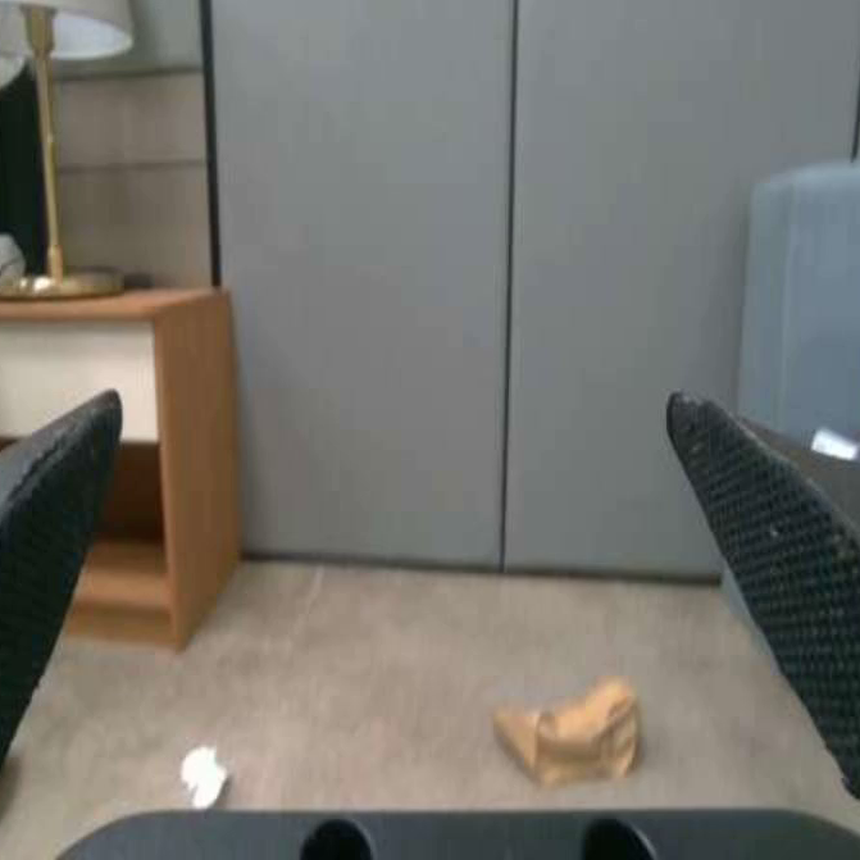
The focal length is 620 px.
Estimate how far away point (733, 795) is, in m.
0.739
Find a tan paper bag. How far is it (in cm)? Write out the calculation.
Position in the image: (574, 731)
Edge pixels: (512, 757), (639, 720)
Span in pixels = √((639 - 512)² + (757 - 720)²) = 132 px
Physical span ≈ 17.1 cm
Depth = focal length · physical span / span in pixels = 620 · 17.1 / 132 = 80.3 cm
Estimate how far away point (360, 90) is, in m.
1.105
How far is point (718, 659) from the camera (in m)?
0.985
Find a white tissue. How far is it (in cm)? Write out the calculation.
Position in the image: (205, 772)
Edge pixels: (182, 785), (226, 769)
Span in pixels = √((226 - 182)² + (785 - 769)²) = 47 px
Physical span ≈ 5.5 cm
Depth = focal length · physical span / span in pixels = 620 · 5.5 / 47 = 72.6 cm
